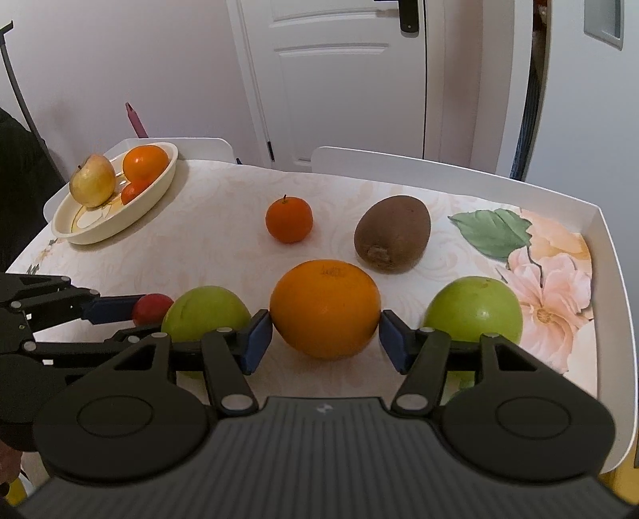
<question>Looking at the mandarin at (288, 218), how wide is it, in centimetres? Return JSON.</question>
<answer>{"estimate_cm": 3.7}</answer>
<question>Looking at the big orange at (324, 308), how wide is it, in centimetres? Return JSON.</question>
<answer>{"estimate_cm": 4.9}</answer>
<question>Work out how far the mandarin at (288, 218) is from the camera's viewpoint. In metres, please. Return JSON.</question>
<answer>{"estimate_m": 0.217}</answer>
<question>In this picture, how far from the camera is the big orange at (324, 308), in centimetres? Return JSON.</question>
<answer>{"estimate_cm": 11.8}</answer>
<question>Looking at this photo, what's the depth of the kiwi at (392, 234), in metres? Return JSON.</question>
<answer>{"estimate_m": 0.182}</answer>
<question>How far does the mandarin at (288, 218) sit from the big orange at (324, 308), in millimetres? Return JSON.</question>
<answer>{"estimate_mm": 111}</answer>
